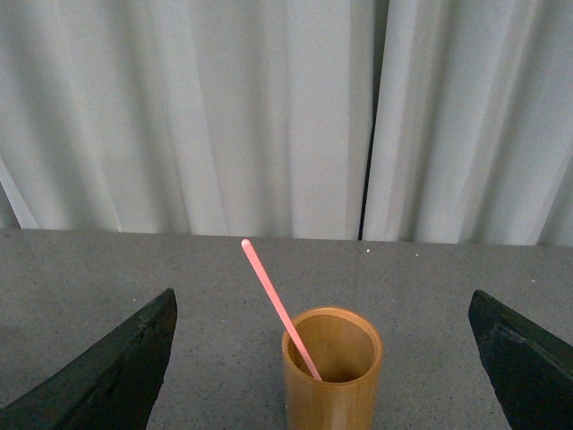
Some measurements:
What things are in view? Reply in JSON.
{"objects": ["cup", "stick", "table", "curtain", "gripper fingers"]}
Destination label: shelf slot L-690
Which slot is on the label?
Slot L-690
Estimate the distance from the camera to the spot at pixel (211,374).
It's roughly 402 mm from the lens.
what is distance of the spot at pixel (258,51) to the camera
510 mm.
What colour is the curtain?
The curtain is light grey.
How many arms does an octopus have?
An octopus has eight arms.
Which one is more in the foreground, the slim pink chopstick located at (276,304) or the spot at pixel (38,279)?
the slim pink chopstick located at (276,304)
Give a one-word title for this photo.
Upright
